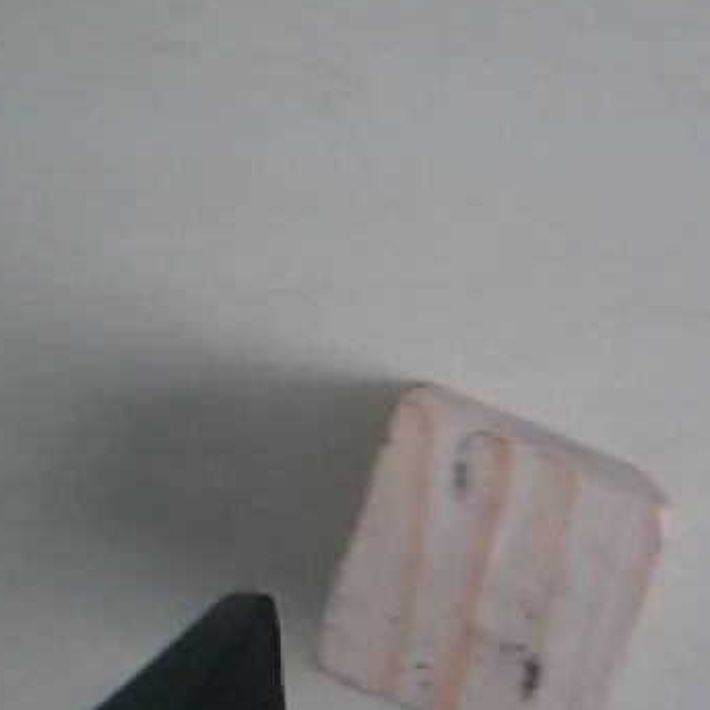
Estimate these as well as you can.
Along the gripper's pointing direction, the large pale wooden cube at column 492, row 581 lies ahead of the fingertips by 1.8 inches.
